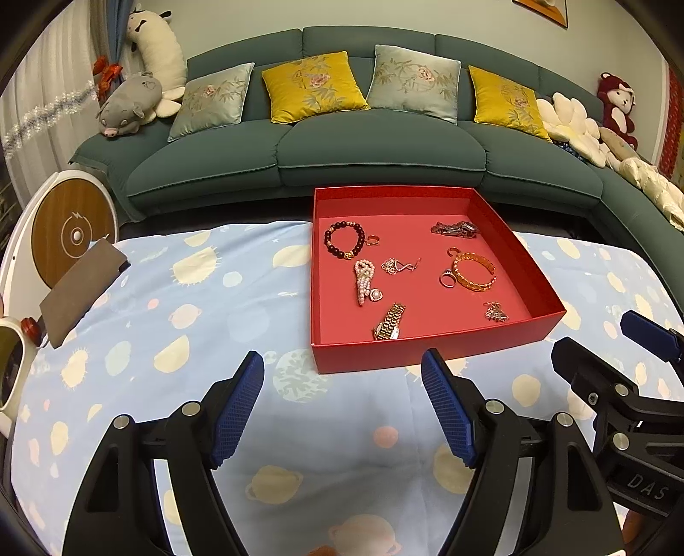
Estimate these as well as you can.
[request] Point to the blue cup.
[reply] I can't find the blue cup in this picture.
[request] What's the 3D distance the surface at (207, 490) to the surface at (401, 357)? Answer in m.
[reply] 0.18 meters
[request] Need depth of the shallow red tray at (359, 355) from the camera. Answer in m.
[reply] 0.19 meters
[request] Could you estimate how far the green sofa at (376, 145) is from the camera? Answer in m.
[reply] 0.74 meters
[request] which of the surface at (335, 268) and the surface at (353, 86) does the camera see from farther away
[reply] the surface at (353, 86)
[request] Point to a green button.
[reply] This photo doesn't show any green button.
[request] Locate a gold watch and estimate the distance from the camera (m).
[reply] (390, 321), 0.24 meters
